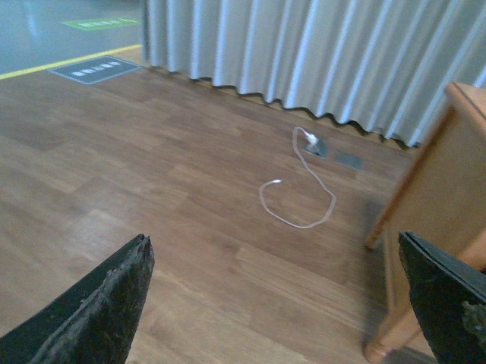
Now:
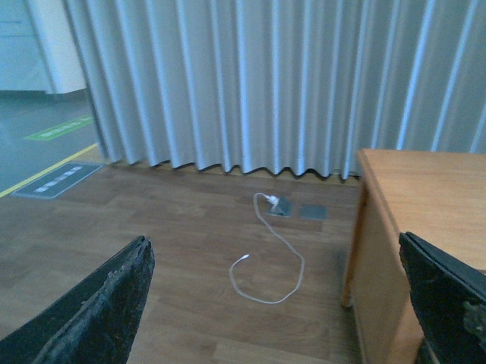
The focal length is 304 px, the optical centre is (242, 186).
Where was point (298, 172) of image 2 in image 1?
[340, 120]
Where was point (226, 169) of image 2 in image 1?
[267, 100]
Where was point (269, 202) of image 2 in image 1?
[306, 140]
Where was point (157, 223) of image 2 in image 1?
[192, 131]
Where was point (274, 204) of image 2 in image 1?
[311, 143]
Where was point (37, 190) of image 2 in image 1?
[74, 73]
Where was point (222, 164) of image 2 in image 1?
[264, 95]
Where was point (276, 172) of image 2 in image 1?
[317, 115]
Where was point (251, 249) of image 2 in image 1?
[283, 176]
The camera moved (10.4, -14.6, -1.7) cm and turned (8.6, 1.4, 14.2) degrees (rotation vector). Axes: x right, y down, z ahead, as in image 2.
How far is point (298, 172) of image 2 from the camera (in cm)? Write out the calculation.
In image 1: (340, 120)
Lens distortion: small
Without the rotation = (340, 120) rotated by (-8.6, -1.4, -14.2) degrees = (317, 146)
Disparity in y = 146 - 172 = -26 px
Pixels from centre = 146 - 186 = -40 px
Depth = (focal length × move down - pixels from centre × move ahead) / disparity = (304 × (-14.6) - (-40) × (-1.7)) / (-26) = (-4438.4 - 68) / (-26) = -4506.4 / (-26) = 173.3 cm
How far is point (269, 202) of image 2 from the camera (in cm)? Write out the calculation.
In image 1: (306, 140)
Lens distortion: small
Without the rotation = (306, 140) rotated by (-8.6, -1.4, -14.2) degrees = (290, 173)
Disparity in y = 173 - 202 = -29 px
Pixels from centre = 173 - 186 = -13 px
Depth = (focal length × move down - pixels from centre × move ahead) / disparity = (304 × (-14.6) - (-13) × (-1.7)) / (-29) = (-4438.4 - 22.1) / (-29) = -4460.5 / (-29) = 153.8 cm
